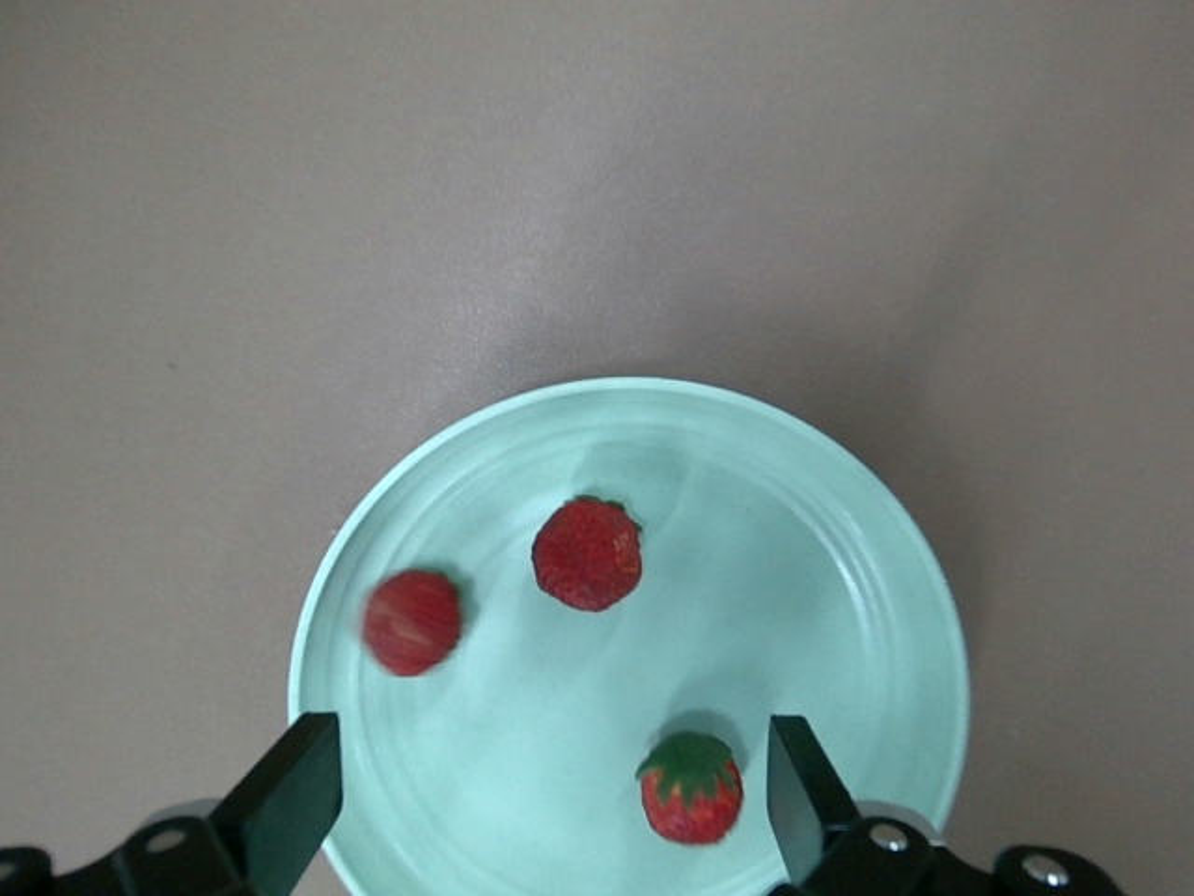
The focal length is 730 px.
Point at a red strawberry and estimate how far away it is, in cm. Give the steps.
Location: (586, 559)
Endpoints: (586, 497), (586, 609)
Apparent size = 609 - 497 = 112 px
Actual size ≈ 3.2 cm
Depth = focal length * actual size / apparent size = 730 * 3.2 / 112 = 20.9 cm
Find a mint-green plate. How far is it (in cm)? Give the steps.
Location: (793, 592)
Endpoints: (297, 637), (961, 637)
Apparent size = 961 - 297 = 664 px
Actual size ≈ 19.5 cm
Depth = focal length * actual size / apparent size = 730 * 19.5 / 664 = 21.4 cm
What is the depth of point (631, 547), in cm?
20.6
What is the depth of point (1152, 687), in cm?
23.5
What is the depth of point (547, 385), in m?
0.228
